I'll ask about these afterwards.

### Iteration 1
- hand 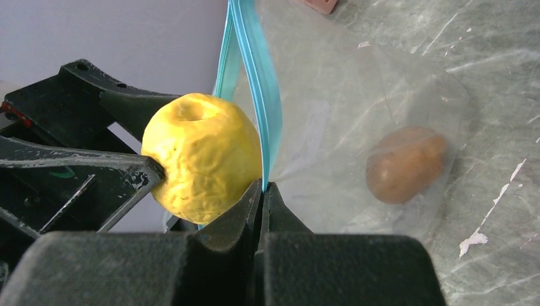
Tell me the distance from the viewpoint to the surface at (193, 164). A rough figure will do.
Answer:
0.13 m

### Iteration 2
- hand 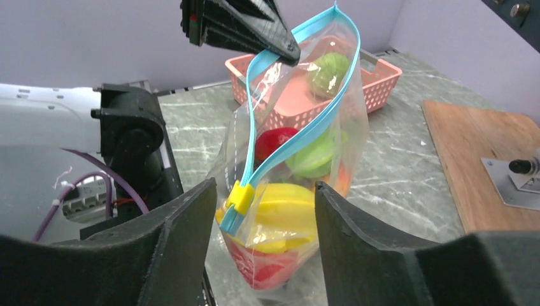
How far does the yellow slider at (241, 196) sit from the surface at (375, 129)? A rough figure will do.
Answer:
0.46 m
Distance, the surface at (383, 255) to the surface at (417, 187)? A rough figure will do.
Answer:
0.44 m
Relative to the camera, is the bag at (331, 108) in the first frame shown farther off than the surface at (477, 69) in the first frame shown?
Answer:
Yep
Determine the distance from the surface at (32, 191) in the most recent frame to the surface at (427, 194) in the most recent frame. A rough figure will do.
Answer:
0.59 m
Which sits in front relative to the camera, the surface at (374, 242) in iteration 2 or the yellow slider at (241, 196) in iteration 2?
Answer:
The surface at (374, 242) in iteration 2
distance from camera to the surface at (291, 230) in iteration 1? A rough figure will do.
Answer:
0.08 m
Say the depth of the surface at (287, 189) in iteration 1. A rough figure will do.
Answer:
0.45 m
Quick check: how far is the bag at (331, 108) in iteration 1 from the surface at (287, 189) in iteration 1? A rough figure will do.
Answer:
0.15 m
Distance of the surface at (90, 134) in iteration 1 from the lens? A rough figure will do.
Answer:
0.19 m
